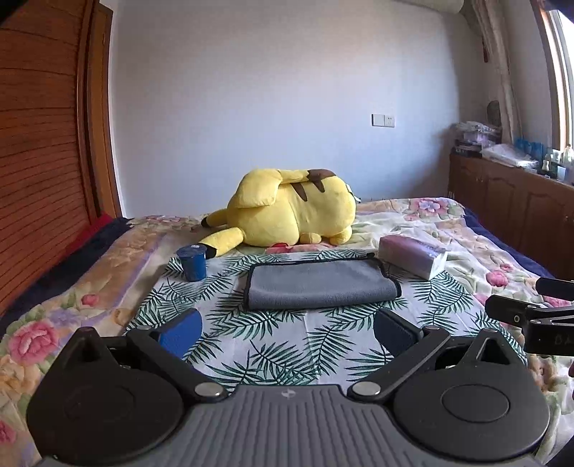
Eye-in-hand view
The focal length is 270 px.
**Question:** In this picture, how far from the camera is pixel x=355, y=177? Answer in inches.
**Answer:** 67.8 inches.

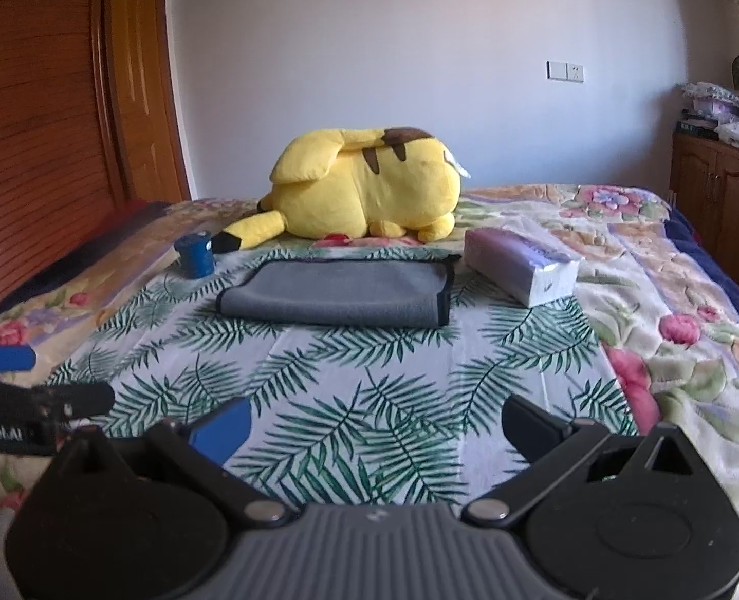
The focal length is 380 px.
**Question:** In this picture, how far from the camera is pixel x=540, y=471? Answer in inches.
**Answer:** 2.6 inches.

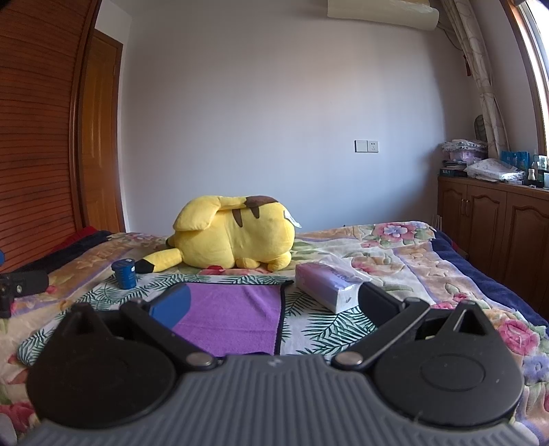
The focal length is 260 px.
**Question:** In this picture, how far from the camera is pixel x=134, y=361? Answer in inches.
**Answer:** 2.0 inches.

